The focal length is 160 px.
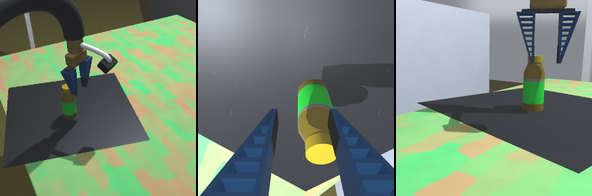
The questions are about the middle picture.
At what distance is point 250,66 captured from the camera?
219mm

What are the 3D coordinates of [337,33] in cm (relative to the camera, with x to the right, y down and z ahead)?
(5.1, -8.0, 19.4)

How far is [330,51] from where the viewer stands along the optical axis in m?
0.206

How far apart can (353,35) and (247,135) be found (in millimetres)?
241

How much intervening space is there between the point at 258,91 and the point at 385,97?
0.197 m

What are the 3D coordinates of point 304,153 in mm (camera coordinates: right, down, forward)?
(18, 113, 319)

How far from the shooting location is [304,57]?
8.30 inches

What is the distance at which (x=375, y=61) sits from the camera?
8.40 inches

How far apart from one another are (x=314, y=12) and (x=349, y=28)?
47 mm

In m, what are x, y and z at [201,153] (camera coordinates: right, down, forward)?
(-0.201, 0.118, 0.325)

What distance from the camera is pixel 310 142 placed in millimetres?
144

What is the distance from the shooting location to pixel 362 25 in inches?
7.46

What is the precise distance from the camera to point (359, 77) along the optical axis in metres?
0.226

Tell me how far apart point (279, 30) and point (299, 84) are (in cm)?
7.9

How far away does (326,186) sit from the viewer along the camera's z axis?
38.7 centimetres

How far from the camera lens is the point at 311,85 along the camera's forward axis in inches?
8.40
